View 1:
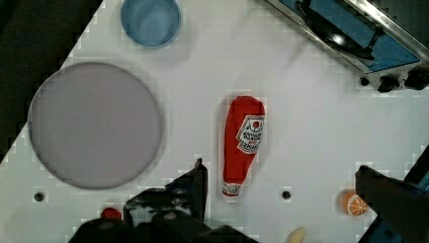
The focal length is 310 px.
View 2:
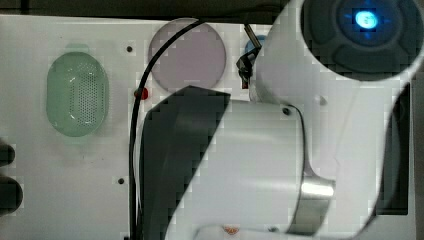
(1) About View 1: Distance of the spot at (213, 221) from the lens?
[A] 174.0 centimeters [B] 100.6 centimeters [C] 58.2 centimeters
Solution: C
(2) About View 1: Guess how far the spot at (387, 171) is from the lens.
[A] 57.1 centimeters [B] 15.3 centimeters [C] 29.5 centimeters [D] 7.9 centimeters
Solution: A
